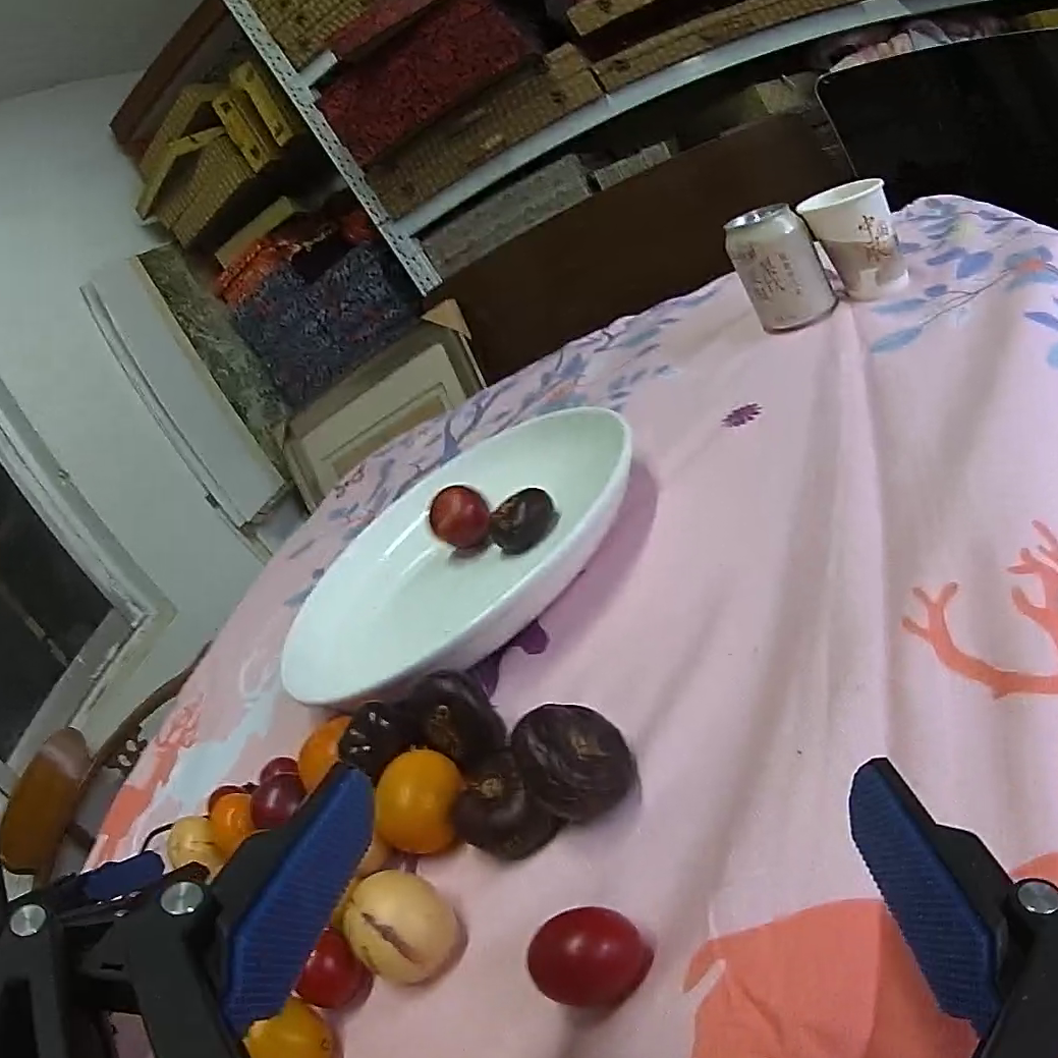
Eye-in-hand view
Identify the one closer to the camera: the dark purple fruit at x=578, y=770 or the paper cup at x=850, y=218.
dark purple fruit

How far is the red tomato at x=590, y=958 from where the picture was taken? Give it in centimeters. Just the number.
14.1

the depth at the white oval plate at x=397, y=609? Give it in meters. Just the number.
0.388

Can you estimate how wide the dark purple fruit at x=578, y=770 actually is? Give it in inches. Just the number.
1.4

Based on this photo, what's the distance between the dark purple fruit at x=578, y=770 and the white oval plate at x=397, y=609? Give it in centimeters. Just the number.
24.4

